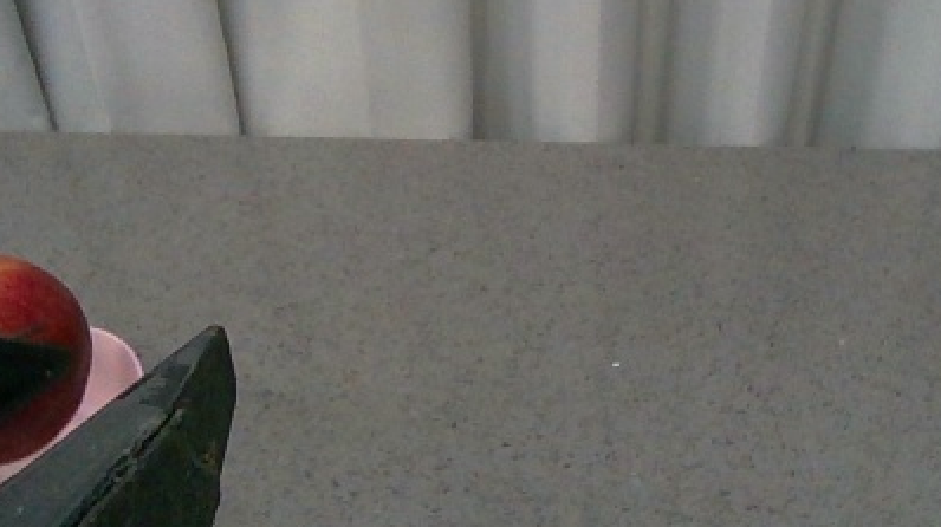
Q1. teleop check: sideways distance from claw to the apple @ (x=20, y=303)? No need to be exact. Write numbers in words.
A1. left by twenty centimetres

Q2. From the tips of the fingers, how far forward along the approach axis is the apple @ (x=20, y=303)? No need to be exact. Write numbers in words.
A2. twenty centimetres

